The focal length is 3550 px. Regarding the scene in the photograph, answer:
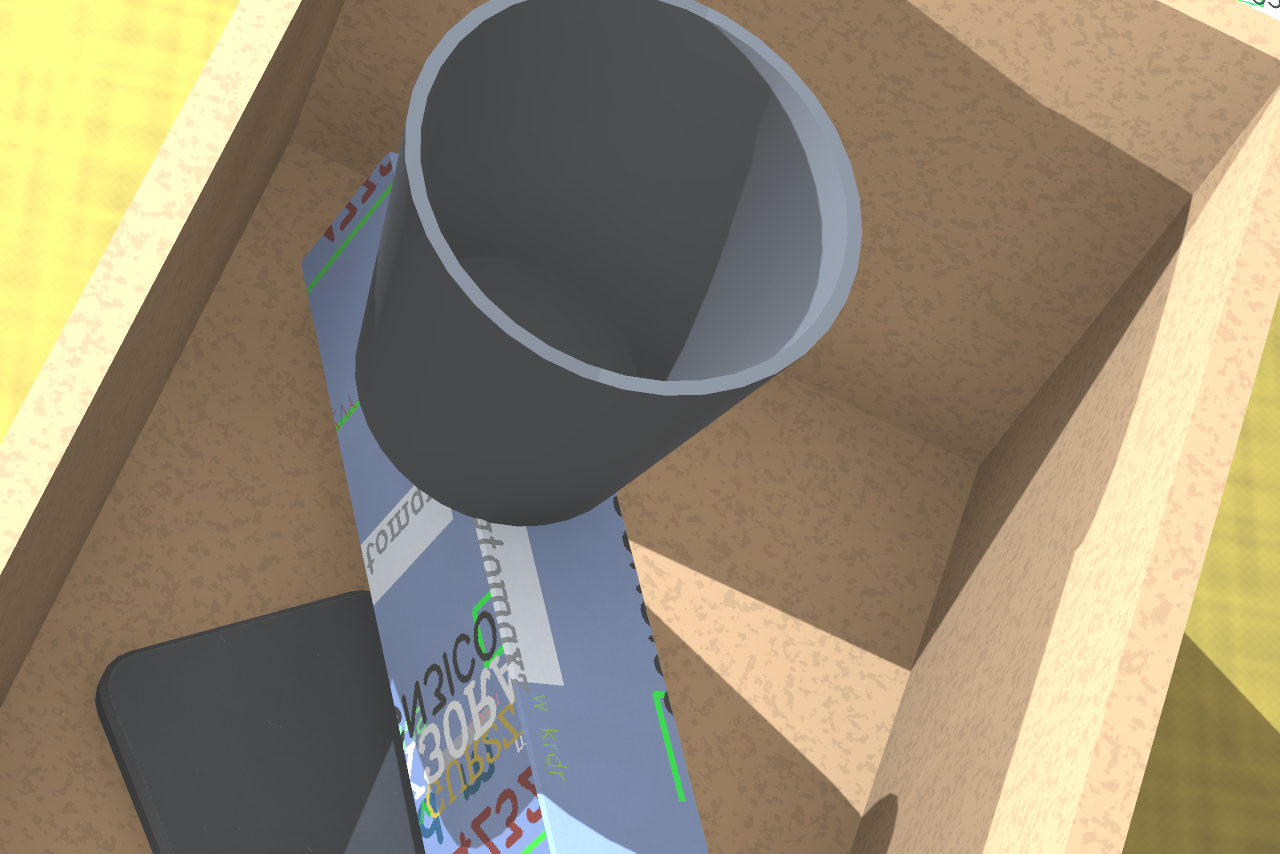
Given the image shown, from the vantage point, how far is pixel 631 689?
2.371 feet

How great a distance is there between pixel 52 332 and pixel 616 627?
153 mm

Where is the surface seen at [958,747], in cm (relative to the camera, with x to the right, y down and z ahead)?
(6.5, 6.5, 72.3)

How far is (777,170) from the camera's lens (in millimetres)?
706

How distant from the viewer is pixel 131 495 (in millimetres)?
773

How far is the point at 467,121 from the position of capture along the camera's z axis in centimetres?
70.6

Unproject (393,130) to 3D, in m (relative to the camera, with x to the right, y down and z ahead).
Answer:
(-0.057, -0.068, 0.817)

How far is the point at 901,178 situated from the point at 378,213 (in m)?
0.12

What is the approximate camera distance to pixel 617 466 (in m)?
0.70

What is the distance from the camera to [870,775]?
2.608 ft

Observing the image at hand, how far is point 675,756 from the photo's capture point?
2.358 ft

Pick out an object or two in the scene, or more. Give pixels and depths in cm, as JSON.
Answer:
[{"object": "cup", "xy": [597, 244], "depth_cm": 74.7}]

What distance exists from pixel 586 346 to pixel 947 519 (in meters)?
0.13

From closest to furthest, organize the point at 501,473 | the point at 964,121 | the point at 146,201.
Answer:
the point at 146,201
the point at 501,473
the point at 964,121

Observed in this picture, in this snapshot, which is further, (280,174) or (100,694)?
(280,174)

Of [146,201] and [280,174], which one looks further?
[280,174]

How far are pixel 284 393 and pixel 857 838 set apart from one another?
16.2cm

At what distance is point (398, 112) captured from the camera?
81.1 centimetres
